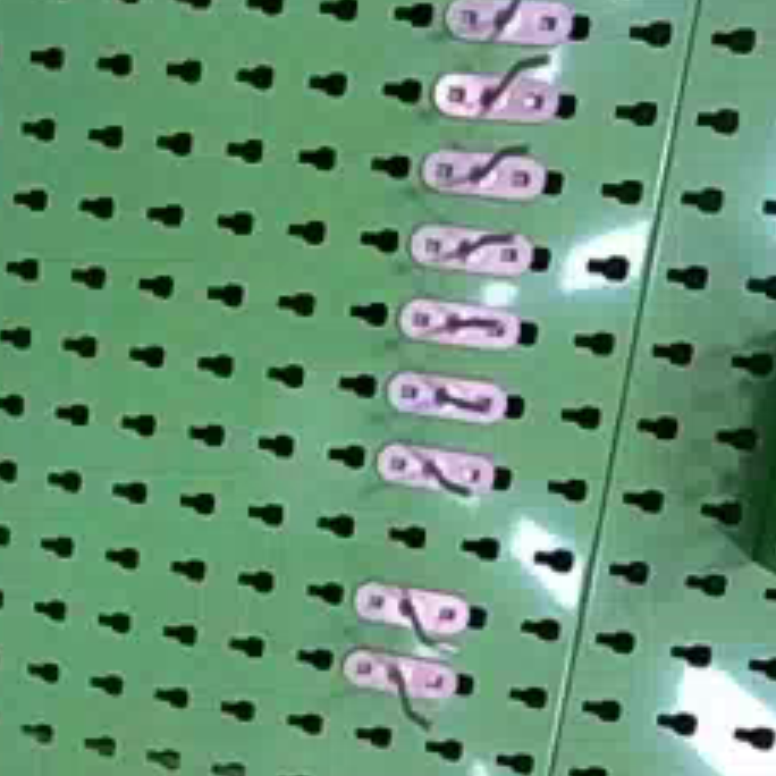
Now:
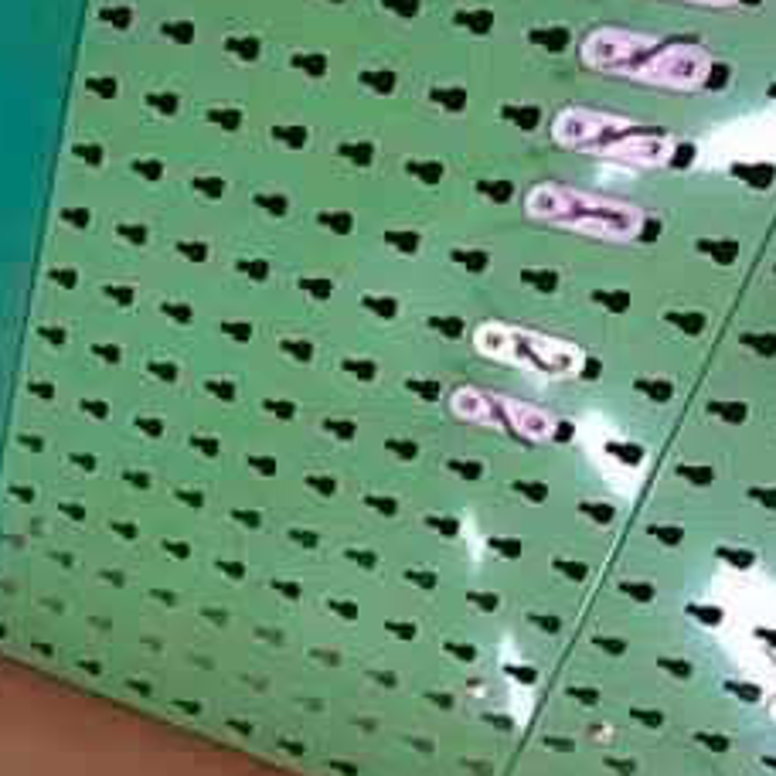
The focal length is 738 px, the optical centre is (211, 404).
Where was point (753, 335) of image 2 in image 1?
[621, 565]
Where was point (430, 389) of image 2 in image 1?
[323, 658]
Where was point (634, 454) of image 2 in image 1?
[538, 698]
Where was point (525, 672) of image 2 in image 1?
out of view
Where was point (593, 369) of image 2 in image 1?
[479, 617]
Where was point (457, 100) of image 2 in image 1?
[294, 378]
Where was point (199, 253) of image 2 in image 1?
[70, 546]
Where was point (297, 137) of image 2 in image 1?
[148, 427]
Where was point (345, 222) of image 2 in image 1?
[209, 503]
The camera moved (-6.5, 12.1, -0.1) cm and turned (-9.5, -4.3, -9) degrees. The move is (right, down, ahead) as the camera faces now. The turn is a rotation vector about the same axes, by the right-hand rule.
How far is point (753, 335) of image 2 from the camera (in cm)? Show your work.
Same point in image 1: (621, 565)
Lens distortion: too large to triangulate
Depth ≈ 50.4 cm
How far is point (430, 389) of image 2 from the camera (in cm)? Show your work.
Same point in image 1: (323, 658)
Lens distortion: small
Without the rotation = (323, 658) rotated by (9.5, 4.3, 9) degrees = (343, 548)
Disparity in y = 548 - 389 = 159 px
Pixels from centre = 548 - 404 = 144 px
Depth = (focal length · move down - pixels from centre · move ahead) / disparity = (738 · 12.1 - 144 · (-0.1)) / 159 = (8929.8 - (-14.4)) / 159 = 8944.2 / 159 = 56.3 cm
